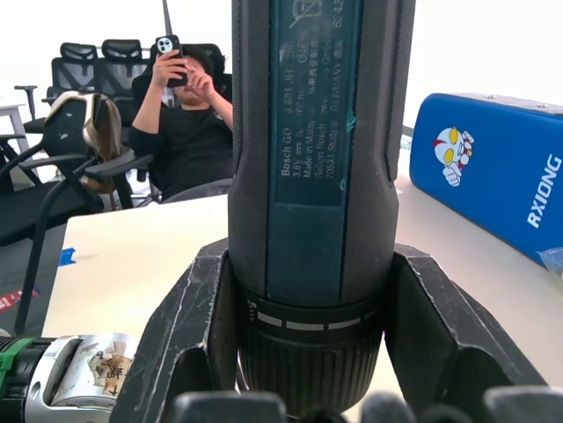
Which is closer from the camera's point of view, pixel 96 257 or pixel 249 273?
pixel 249 273

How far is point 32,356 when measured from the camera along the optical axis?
19.4 centimetres

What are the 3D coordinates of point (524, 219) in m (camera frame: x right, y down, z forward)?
(0.339, 0.017, 0.484)

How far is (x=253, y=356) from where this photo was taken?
0.080 m

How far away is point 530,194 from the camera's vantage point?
47.5 centimetres

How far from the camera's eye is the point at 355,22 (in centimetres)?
5.8

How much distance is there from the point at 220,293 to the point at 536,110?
22.27 inches

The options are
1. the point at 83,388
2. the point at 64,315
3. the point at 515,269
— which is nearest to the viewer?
the point at 83,388

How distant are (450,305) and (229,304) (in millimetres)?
43

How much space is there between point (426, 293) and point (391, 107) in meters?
0.035

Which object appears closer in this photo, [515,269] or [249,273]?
[249,273]

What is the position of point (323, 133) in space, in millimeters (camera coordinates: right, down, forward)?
(7, -13, 62)

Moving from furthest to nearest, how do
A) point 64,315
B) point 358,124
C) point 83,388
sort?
1. point 64,315
2. point 83,388
3. point 358,124

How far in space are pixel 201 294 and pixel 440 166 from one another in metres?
0.650

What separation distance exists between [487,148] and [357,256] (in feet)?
1.860

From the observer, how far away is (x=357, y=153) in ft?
0.204

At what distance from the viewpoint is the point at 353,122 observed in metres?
0.061

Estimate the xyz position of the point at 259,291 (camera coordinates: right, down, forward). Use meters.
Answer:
(-0.005, 0.017, 0.072)

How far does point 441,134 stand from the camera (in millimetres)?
626

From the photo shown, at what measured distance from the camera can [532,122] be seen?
46.7cm

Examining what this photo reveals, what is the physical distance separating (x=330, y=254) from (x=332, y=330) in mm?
17

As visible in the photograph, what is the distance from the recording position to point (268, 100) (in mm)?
62
